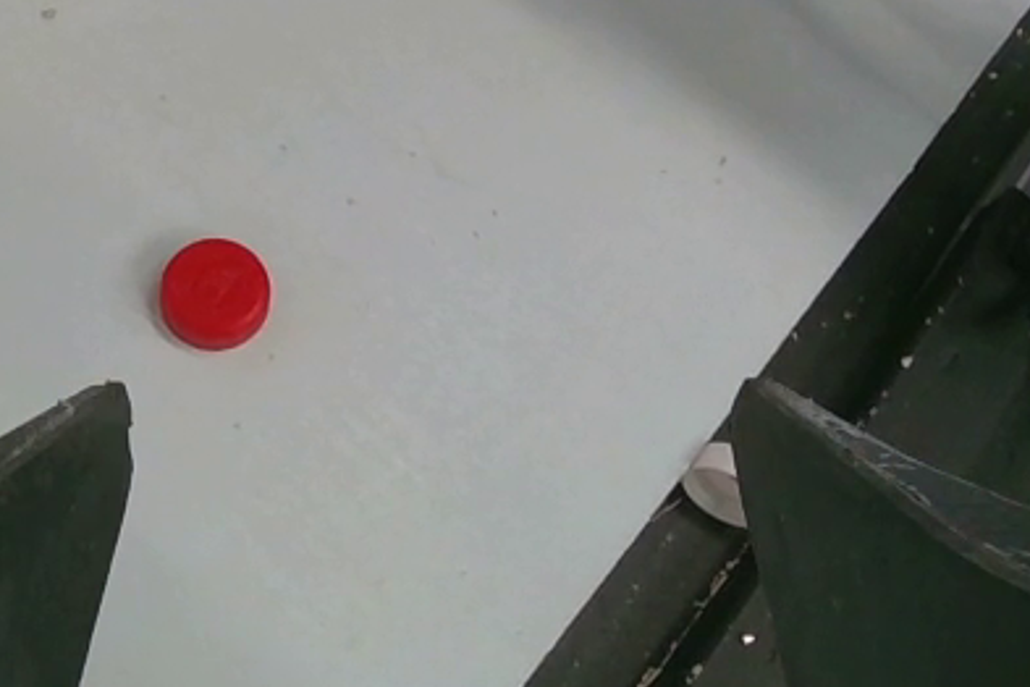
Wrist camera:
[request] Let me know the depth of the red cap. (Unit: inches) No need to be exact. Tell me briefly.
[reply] The camera is 12in from the red cap.
